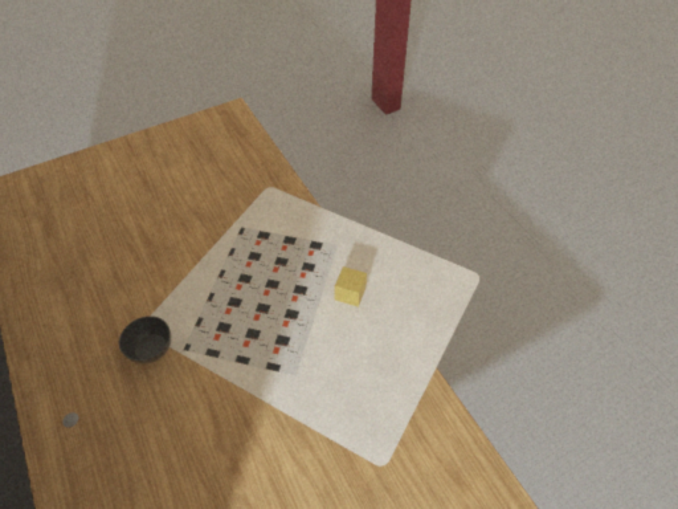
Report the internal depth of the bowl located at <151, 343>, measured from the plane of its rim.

3.6cm

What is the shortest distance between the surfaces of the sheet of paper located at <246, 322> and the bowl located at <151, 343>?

2.5cm

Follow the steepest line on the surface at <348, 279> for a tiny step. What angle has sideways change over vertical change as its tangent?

90°

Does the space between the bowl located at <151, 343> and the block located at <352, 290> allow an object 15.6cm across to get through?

Yes

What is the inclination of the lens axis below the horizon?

52°

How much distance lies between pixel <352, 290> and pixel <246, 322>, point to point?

20.4cm

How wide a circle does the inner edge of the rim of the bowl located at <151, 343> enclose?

8.3cm

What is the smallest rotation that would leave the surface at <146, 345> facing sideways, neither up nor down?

89°

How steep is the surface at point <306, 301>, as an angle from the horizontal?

0°

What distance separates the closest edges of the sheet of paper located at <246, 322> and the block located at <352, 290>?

2.6cm

